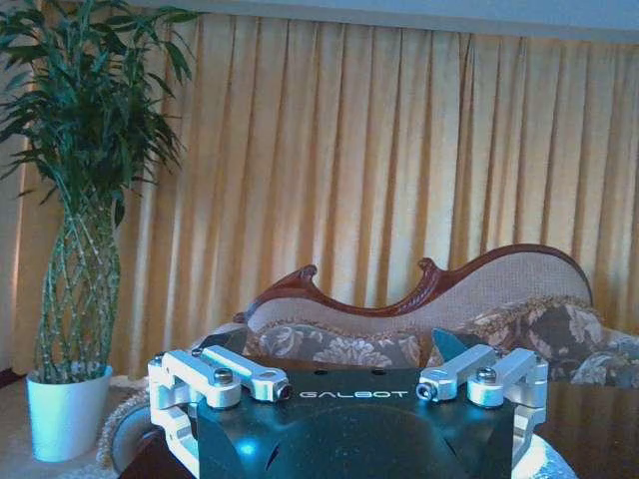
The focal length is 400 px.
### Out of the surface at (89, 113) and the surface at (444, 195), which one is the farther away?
the surface at (444, 195)

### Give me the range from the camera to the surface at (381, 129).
approximately 2.40 m

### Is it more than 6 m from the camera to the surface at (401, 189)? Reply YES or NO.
NO

